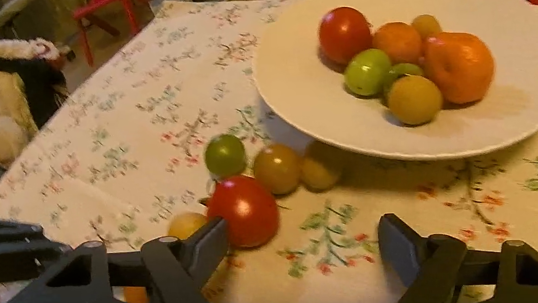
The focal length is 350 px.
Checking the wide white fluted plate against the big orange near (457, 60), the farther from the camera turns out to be the wide white fluted plate.
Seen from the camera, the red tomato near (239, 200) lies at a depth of one hundred sixty-two millimetres.
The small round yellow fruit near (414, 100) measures twenty-seven millimetres across.
